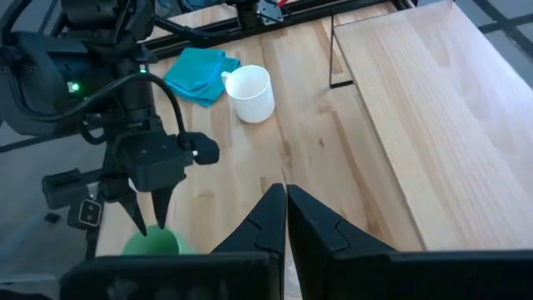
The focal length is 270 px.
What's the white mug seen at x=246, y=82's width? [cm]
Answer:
8.1 cm
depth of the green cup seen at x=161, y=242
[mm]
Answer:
378 mm
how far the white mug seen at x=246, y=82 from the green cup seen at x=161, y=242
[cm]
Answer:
32.7 cm
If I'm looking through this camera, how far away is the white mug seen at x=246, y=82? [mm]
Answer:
539 mm
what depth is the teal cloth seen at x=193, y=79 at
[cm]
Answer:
64.7 cm
